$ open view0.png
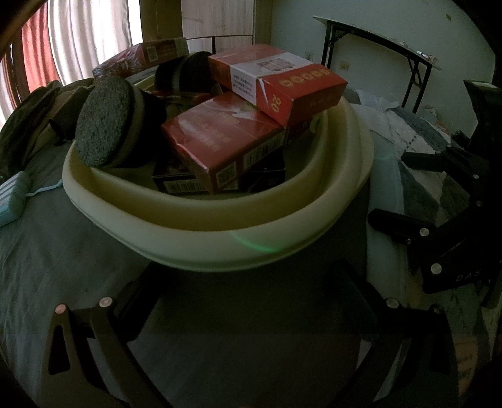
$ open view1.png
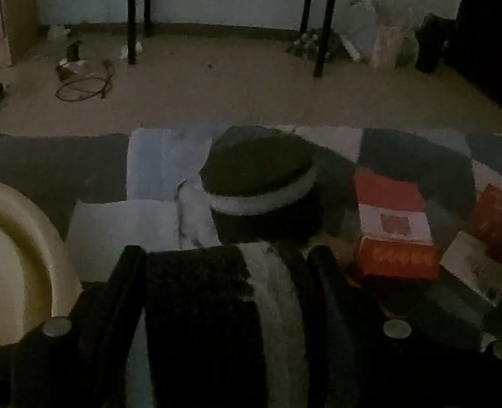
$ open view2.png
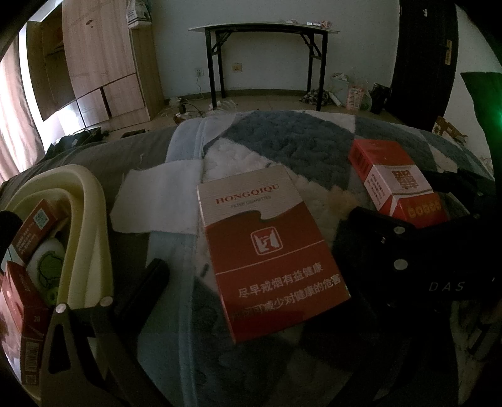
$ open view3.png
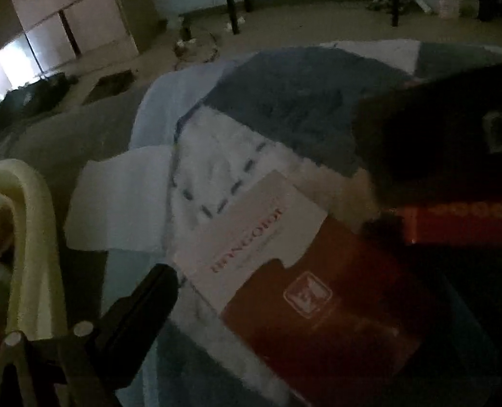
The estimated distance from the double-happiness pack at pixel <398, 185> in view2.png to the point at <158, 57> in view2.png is 2.06m.
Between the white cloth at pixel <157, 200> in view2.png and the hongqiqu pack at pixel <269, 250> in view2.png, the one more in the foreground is the hongqiqu pack.
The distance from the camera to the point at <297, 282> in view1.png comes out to 0.10m.
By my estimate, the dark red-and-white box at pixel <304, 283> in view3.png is 0.10m from the camera.
